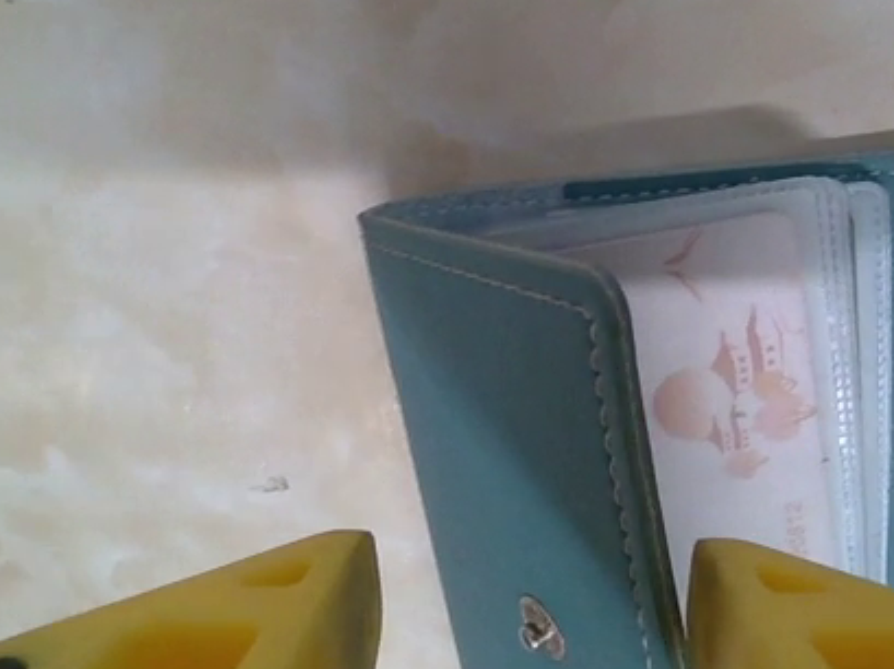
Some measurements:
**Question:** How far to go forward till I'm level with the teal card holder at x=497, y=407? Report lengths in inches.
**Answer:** 0.7 in

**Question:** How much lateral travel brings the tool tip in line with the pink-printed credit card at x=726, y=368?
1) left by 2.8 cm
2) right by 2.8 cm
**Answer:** 2) right by 2.8 cm

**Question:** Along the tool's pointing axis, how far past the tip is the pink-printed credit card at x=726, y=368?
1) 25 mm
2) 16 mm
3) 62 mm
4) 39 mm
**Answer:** 4) 39 mm

